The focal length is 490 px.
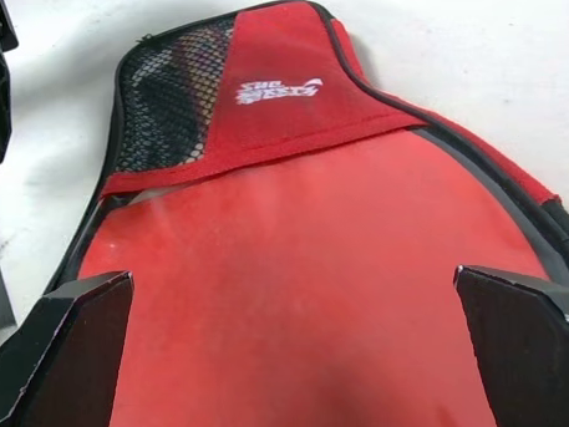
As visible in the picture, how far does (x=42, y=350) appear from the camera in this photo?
0.207ft

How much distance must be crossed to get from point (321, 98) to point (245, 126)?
34 mm

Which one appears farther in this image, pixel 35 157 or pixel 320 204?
pixel 35 157

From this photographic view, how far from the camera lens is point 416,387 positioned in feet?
0.425

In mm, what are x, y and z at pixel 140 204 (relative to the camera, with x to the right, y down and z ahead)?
(-56, -3, 188)

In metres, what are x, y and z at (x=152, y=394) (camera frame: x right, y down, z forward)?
(-0.038, 0.053, 0.138)

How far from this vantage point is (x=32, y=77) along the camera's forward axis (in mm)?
302

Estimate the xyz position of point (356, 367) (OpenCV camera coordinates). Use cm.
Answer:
(2.0, 4.2, 13.5)

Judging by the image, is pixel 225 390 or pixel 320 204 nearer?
pixel 225 390

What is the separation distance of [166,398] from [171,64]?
6.63 inches

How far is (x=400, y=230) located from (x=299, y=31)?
128mm

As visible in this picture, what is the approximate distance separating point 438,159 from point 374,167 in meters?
0.022

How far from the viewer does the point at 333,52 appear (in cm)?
23.1

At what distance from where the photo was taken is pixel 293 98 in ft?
0.694

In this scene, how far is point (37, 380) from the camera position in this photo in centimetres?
5.9

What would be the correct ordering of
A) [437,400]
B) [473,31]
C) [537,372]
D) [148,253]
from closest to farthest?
[537,372] < [437,400] < [148,253] < [473,31]

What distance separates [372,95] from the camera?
0.210m

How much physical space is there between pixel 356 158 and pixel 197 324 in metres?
0.084

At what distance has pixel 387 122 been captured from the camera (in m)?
0.195

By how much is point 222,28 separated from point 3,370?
22.6 centimetres

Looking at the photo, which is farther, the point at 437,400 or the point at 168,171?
the point at 168,171

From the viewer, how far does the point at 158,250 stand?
17.4cm

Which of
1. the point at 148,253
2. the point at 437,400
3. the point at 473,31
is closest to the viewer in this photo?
the point at 437,400
